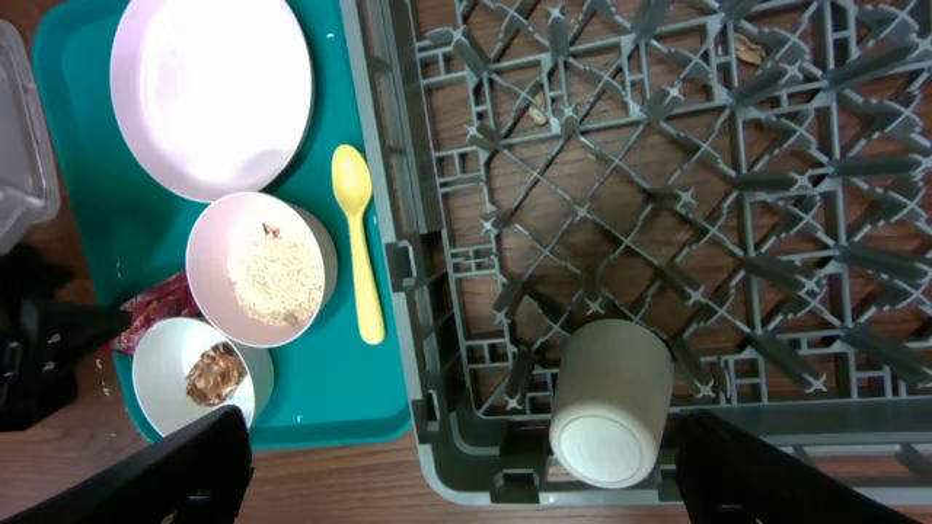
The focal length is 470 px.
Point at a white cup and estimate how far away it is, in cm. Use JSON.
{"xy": [616, 366], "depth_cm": 27.3}
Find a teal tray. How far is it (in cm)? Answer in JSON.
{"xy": [338, 405], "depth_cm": 41.3}
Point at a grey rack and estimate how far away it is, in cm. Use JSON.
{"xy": [587, 140], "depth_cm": 32.3}
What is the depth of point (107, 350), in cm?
46.5
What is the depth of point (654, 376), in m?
0.275
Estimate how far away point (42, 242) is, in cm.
46.4
